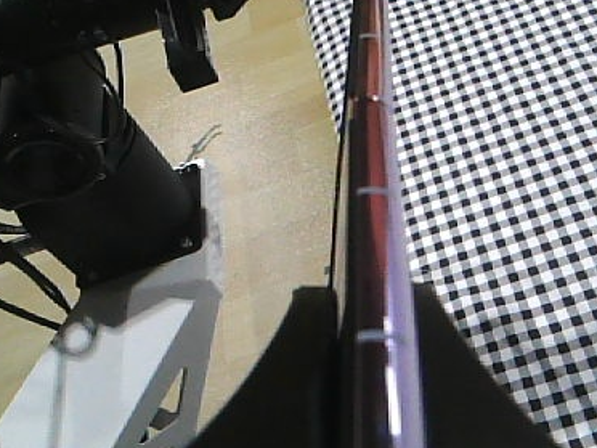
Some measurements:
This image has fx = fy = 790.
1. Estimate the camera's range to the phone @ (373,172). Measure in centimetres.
12.0
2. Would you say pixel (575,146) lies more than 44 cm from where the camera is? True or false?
true
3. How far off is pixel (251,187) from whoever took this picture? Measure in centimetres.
165.6
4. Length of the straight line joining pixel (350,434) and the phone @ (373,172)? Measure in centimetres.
5.3
